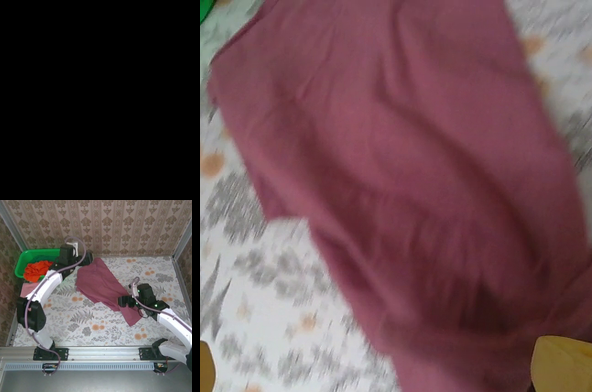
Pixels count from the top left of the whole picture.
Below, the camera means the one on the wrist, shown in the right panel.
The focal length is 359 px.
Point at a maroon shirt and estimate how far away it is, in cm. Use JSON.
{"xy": [439, 183], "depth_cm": 25.9}
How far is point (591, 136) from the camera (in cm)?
23.8
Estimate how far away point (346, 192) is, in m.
0.274
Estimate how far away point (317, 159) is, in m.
0.290
